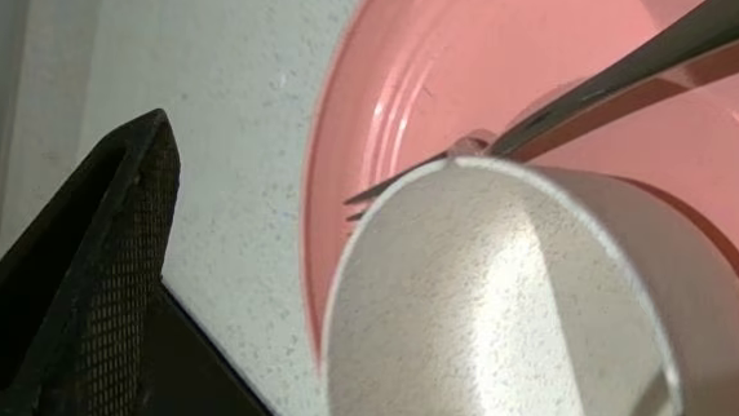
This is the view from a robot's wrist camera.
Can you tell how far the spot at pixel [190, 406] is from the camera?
16.7 in
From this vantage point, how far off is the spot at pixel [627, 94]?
8.3 in
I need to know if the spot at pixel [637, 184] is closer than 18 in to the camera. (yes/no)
yes
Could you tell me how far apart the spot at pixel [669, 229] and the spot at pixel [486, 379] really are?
3.5 in
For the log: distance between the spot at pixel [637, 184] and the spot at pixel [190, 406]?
11.3 in
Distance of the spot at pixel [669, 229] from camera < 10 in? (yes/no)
yes
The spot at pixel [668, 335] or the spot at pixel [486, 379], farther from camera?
the spot at pixel [486, 379]
